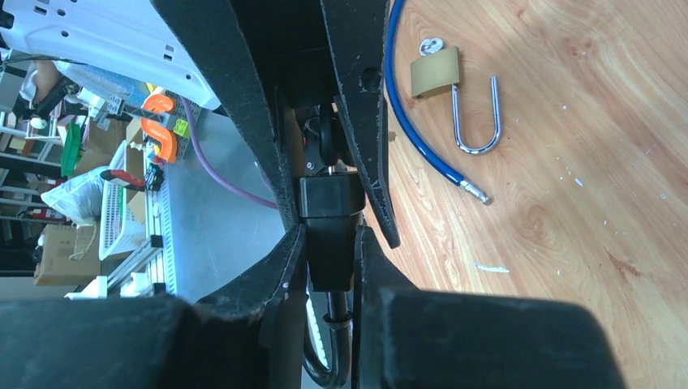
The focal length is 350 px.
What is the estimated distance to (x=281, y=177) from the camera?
0.135m

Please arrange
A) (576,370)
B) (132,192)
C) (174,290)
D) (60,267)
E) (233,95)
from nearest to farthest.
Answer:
1. (576,370)
2. (233,95)
3. (174,290)
4. (132,192)
5. (60,267)

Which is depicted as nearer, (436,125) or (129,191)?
(436,125)

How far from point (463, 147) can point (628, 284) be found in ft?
0.579

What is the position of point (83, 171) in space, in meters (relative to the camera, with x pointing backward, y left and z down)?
(-2.704, 2.019, -0.166)

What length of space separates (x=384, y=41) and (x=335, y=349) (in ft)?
0.392

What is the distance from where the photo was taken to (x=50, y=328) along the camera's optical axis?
32 millimetres

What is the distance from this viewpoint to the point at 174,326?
0.033 m

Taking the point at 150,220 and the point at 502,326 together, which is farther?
the point at 150,220

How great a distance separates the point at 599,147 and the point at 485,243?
0.125 metres

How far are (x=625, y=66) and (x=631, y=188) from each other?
10.5cm

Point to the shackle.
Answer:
(331,356)

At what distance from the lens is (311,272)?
136 mm

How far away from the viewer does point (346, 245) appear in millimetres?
134

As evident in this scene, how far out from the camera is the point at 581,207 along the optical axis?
28.9cm

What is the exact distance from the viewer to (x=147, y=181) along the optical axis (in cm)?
84.1

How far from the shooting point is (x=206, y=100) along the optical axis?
1.343 feet

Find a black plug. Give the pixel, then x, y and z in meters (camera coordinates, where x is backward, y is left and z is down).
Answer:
(328, 244), at (-0.135, 0.004, 0.020)

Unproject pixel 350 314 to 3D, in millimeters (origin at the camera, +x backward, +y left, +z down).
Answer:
(-143, -4, 50)
